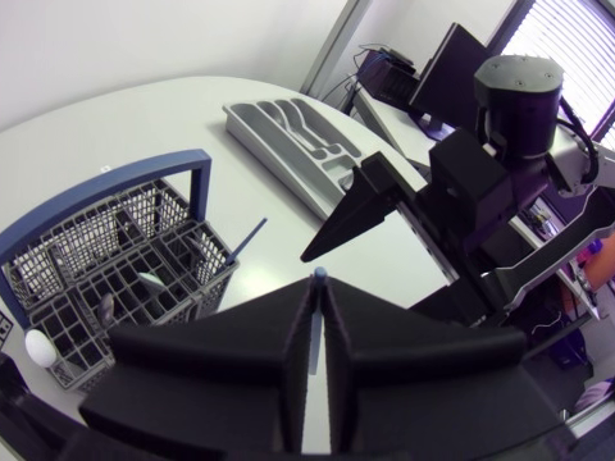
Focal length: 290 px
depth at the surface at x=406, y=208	8 inches.
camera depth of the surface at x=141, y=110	21 inches.
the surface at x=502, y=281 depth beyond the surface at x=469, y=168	10 inches.
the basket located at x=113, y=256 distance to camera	9 inches.
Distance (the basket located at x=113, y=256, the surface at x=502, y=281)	20 inches.
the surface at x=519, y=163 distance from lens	6 inches.
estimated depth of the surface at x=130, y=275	9 inches.
